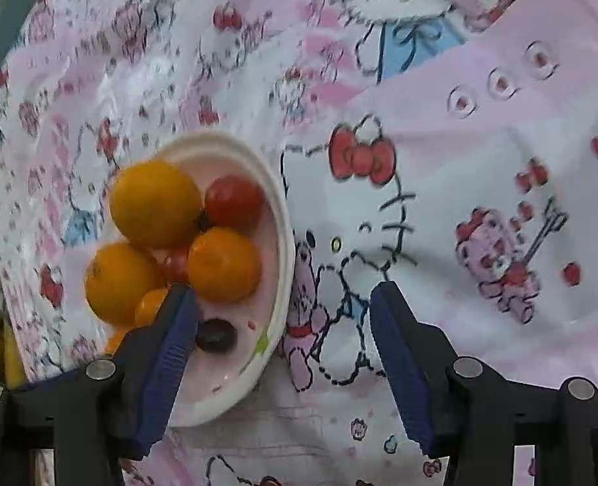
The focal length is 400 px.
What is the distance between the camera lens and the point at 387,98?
7.71 inches

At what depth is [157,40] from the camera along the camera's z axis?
33.6 cm

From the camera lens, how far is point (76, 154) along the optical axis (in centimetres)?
37.5

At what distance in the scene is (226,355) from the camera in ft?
0.791

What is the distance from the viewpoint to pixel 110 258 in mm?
255

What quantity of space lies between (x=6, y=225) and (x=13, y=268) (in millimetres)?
59

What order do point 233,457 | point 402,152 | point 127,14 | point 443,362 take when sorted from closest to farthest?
point 443,362
point 402,152
point 233,457
point 127,14

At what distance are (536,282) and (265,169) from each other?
15.1cm

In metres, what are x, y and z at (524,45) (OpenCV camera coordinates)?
(0.107, -0.087, 0.149)

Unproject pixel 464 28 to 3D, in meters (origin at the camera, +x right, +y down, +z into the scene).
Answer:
(0.086, -0.106, 0.172)

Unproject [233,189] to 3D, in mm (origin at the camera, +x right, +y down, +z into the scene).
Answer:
(-37, -29, 221)

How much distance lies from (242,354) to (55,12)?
53.1 centimetres

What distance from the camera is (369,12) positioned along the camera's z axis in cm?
21.2

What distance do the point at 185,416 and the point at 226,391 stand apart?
0.114ft

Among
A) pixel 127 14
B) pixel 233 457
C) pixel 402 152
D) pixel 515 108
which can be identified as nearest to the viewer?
pixel 515 108

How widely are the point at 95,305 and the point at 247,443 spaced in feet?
0.461

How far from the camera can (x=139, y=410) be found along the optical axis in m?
0.073

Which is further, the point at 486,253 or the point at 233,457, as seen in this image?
the point at 233,457

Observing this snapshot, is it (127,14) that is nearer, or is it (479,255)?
(479,255)

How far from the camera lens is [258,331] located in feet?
0.747

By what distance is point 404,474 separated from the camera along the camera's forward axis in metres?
0.159

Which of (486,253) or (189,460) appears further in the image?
(189,460)

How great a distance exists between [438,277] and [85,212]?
32.0cm
